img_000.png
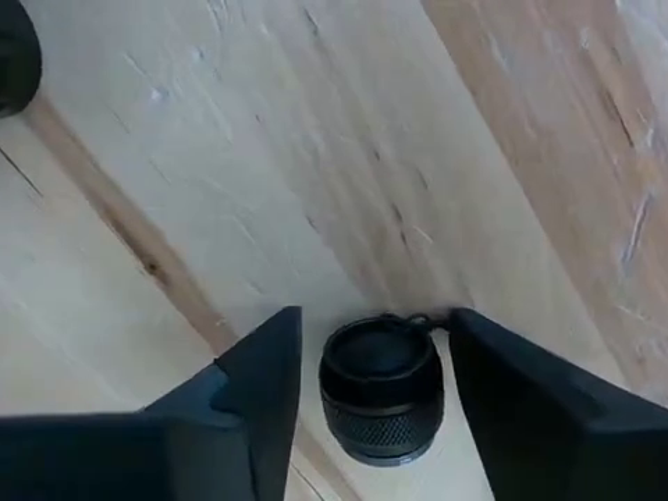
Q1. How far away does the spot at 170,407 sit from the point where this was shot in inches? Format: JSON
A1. {"answer_in": 2.4}

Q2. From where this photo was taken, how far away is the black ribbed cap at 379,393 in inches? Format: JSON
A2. {"answer_in": 4.1}

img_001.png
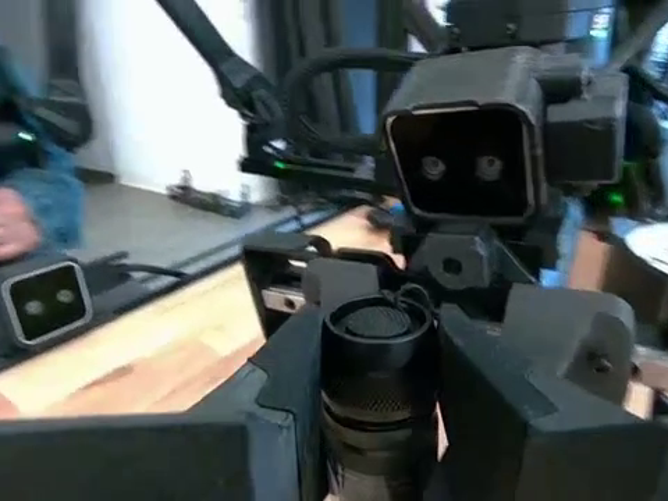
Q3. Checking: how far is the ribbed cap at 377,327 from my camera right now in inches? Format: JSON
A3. {"answer_in": 3.6}

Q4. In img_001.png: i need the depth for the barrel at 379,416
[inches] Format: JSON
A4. {"answer_in": 3.5}

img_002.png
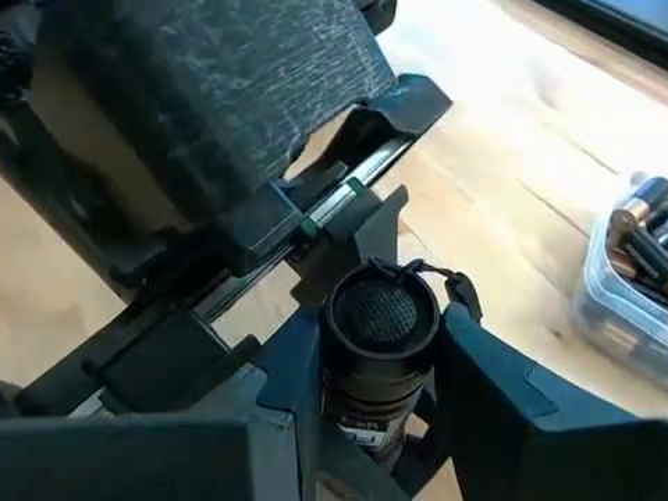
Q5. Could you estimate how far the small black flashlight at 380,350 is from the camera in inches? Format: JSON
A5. {"answer_in": 3.8}

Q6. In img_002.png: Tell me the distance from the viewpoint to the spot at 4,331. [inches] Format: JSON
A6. {"answer_in": 8.7}

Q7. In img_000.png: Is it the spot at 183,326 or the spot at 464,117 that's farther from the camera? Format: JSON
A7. {"answer": "spot at 183,326"}

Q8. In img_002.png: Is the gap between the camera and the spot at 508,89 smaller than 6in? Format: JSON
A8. {"answer": false}

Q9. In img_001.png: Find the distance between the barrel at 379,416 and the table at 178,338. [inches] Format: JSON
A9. {"answer_in": 9.6}

